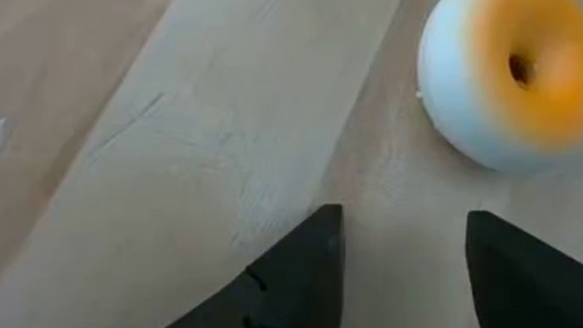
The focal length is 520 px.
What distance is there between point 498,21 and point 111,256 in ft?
0.291

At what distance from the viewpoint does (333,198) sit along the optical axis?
0.108 metres

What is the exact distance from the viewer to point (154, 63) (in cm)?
10.0

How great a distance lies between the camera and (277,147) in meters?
0.106

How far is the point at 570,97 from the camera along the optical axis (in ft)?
0.357

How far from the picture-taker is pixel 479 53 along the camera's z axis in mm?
102

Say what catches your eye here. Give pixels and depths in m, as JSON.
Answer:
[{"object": "donut", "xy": [517, 71], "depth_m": 0.113}]

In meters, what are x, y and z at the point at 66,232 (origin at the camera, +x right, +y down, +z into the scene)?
(-0.038, 0.012, 0.095)

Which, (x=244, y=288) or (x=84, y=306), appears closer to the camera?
(x=244, y=288)

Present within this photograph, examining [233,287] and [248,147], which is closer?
[233,287]

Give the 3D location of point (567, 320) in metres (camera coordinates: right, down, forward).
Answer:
(0.036, 0.020, 0.064)

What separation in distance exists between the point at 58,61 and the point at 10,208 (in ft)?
0.085

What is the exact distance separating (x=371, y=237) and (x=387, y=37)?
0.145ft

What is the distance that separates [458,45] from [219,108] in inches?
1.96

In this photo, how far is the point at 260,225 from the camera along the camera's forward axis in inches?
4.09

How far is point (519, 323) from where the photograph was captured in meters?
0.078

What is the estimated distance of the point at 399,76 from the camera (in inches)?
4.50
